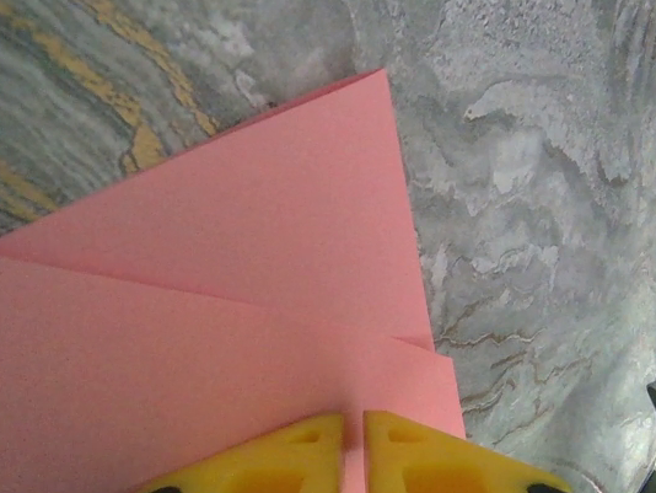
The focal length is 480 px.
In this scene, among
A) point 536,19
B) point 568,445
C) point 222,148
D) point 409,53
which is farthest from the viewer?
point 568,445

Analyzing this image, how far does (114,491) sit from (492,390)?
0.359ft

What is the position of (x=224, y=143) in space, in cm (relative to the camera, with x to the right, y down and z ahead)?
(-1.3, -1.3, 6.3)

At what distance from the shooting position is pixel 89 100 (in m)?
0.053

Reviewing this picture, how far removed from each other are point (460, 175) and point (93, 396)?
0.080m

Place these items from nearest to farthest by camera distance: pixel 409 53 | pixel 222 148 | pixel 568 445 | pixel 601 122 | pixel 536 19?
pixel 222 148 → pixel 409 53 → pixel 536 19 → pixel 601 122 → pixel 568 445

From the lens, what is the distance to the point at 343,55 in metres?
0.075

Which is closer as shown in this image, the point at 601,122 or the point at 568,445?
the point at 601,122

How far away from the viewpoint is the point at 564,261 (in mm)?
156

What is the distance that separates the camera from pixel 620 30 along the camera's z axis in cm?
14.6

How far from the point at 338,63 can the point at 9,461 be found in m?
0.068

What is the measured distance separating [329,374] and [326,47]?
0.054m

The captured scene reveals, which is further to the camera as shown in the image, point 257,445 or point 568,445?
point 568,445

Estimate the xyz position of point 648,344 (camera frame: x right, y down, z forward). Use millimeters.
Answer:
(191, 59, 277)

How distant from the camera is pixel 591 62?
0.137m

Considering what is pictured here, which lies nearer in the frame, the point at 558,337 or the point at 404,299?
the point at 404,299

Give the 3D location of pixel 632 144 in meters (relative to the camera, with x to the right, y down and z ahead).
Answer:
(0.114, -0.038, 0.177)

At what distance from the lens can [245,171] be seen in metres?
0.066

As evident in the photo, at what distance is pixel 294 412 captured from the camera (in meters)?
0.081

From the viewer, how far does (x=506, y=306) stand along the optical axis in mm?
134

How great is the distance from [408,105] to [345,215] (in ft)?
0.082

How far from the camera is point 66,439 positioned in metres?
0.058
